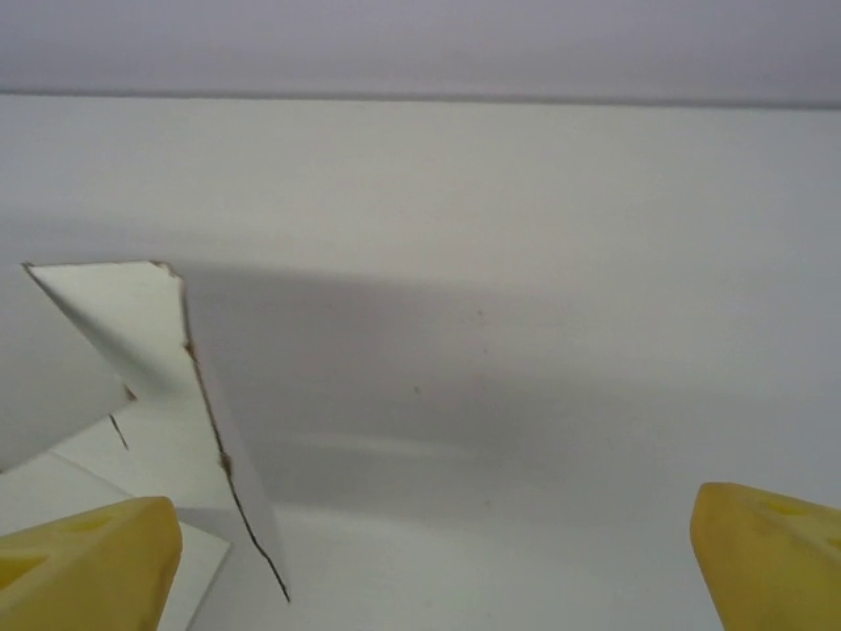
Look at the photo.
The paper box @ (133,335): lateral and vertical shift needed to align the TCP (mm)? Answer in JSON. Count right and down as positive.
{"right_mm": -84, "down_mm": -3}
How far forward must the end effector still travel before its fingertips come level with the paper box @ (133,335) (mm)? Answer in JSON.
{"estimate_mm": 60}
